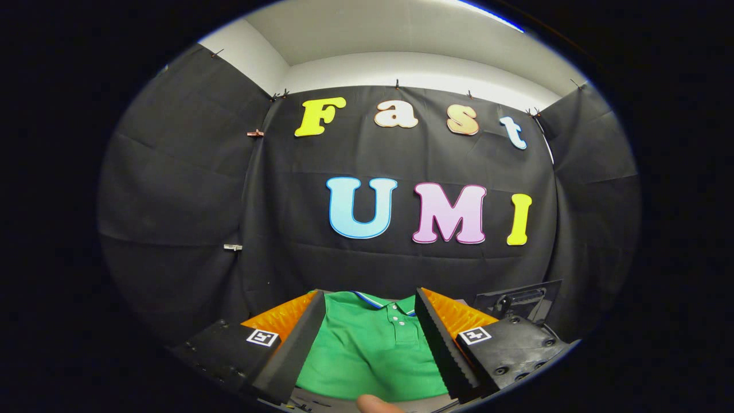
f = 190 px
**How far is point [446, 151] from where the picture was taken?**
About 87.9 cm

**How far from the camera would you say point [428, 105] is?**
About 90.3 cm

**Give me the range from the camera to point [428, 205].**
About 86.7 cm

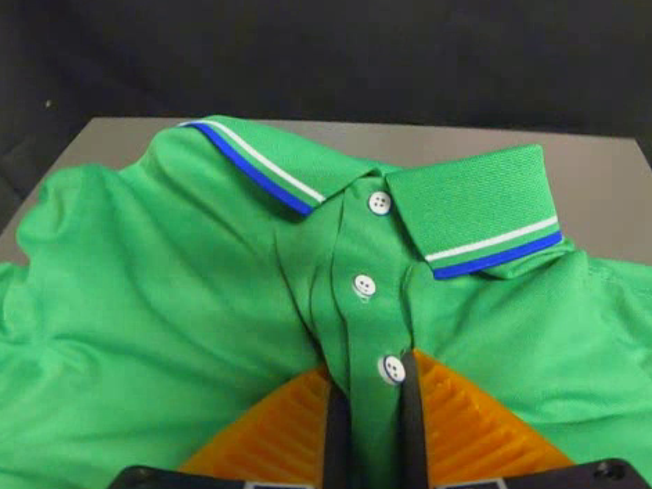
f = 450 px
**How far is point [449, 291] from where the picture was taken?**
About 16.7 cm

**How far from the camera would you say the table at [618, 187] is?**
About 22.4 cm

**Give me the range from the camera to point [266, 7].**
About 58.7 cm

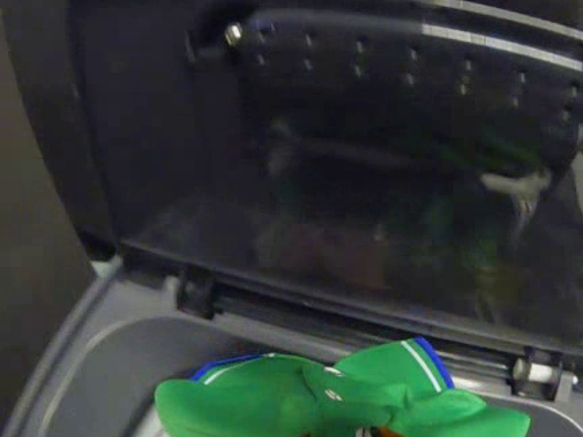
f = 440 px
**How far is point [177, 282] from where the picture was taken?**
About 29.9 cm

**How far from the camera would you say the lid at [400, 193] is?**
About 20.8 cm

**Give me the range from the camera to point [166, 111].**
About 23.5 cm

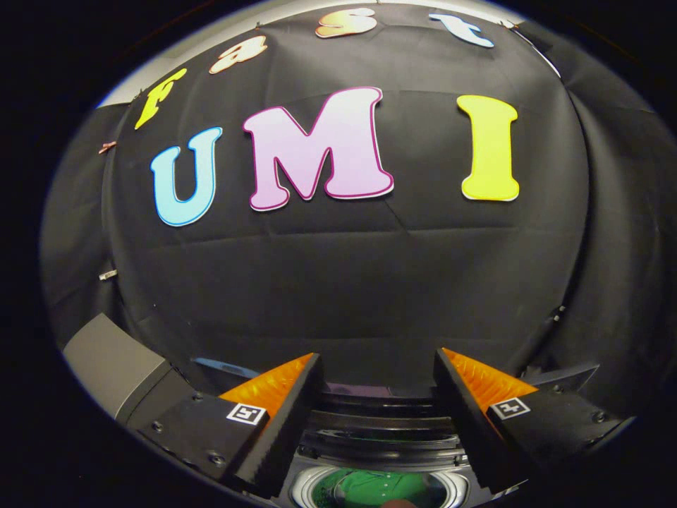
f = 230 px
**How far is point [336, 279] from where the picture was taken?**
About 60.7 cm

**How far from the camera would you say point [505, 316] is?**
About 55.4 cm

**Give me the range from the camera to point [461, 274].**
About 54.3 cm

